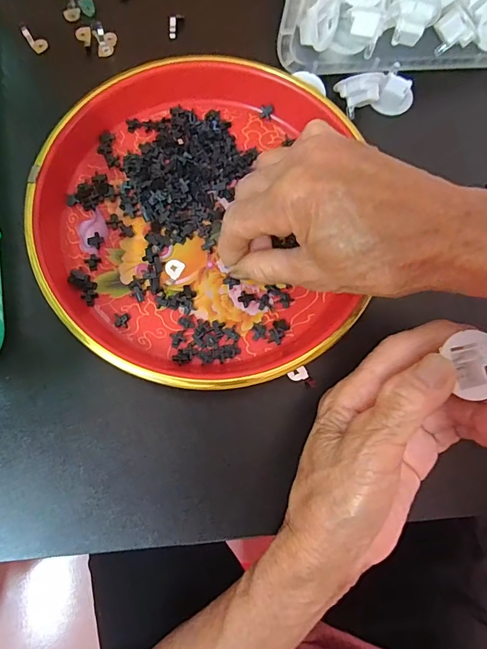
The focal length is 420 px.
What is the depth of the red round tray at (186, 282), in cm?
27.2
